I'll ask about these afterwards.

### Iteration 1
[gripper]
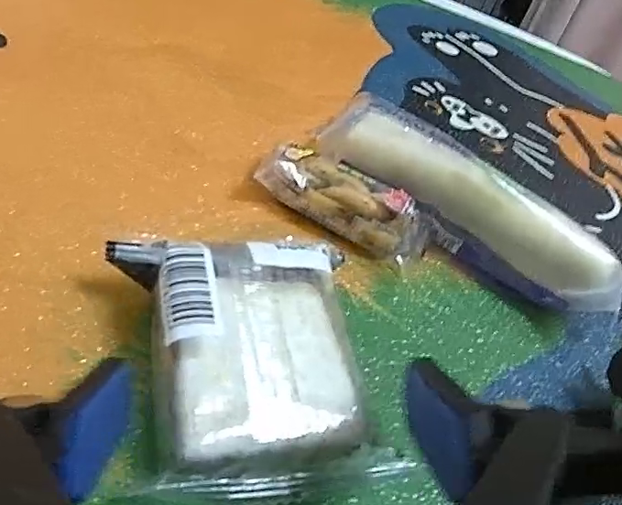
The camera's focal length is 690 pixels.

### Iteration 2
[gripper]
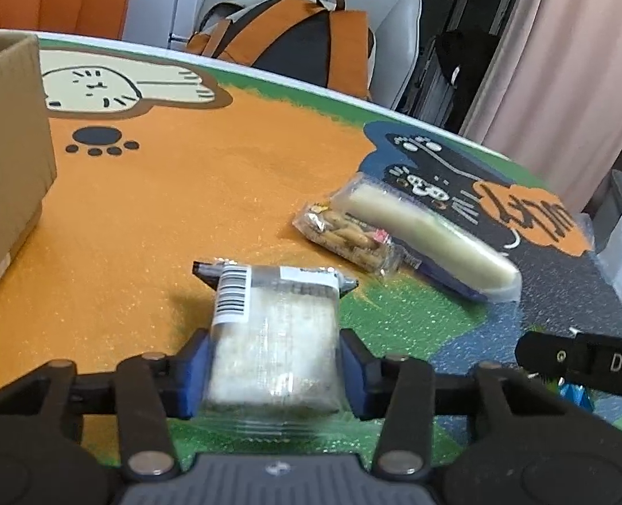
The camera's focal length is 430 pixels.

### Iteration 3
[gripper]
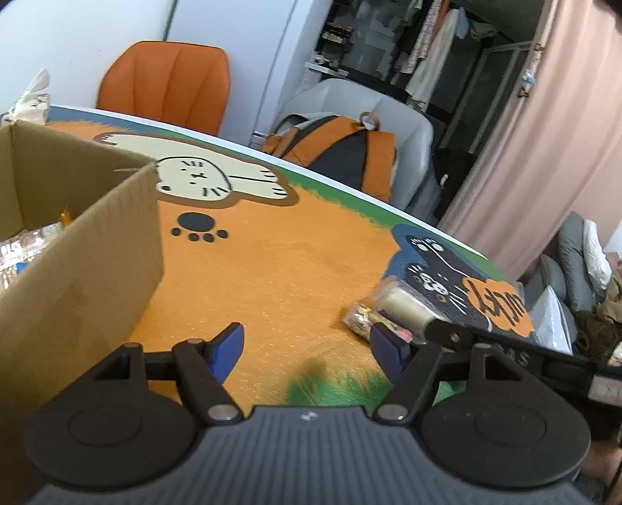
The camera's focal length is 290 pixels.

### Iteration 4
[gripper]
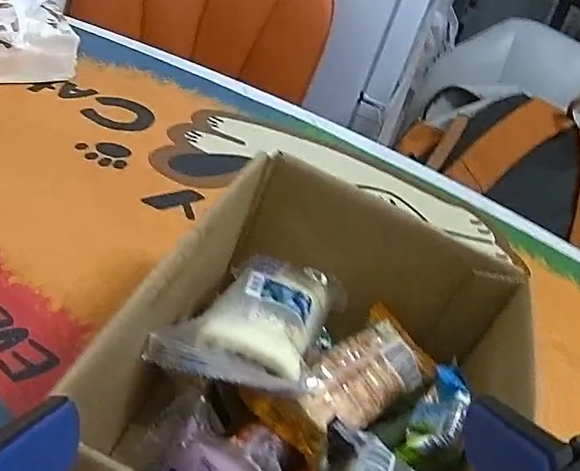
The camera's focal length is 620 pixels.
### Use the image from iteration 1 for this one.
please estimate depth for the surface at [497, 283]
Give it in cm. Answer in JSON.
{"result_cm": 25.9}

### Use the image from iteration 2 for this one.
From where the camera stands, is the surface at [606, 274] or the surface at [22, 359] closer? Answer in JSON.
{"result": "surface at [22, 359]"}

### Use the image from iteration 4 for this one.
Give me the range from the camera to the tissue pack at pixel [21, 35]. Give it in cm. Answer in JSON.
{"result_cm": 49.8}

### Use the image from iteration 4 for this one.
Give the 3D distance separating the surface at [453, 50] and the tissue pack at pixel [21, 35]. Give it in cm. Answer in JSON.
{"result_cm": 76.2}

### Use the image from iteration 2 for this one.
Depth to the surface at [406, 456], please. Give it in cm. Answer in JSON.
{"result_cm": 6.4}

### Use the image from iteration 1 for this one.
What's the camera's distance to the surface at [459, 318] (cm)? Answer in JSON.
{"result_cm": 23.8}

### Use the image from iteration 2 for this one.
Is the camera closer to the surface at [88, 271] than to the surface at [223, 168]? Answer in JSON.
{"result": true}

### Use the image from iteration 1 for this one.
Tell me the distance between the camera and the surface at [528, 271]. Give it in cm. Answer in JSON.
{"result_cm": 24.5}

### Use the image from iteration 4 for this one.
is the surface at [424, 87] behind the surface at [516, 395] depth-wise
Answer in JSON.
{"result": true}

